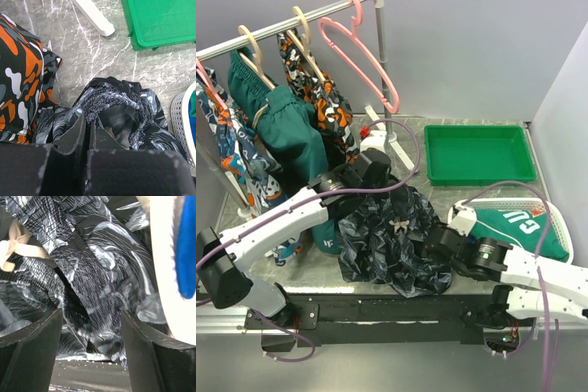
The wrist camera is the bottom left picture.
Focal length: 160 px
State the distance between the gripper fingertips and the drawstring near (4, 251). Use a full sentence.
The distance from the fingertips to the drawstring near (4, 251) is 12.6 cm.
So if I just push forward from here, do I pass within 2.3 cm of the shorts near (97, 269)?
yep
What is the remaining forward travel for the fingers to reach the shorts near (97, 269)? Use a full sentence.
Looking down the gripper's axis, the fingertips are behind the shorts near (97, 269) by 4.9 cm.
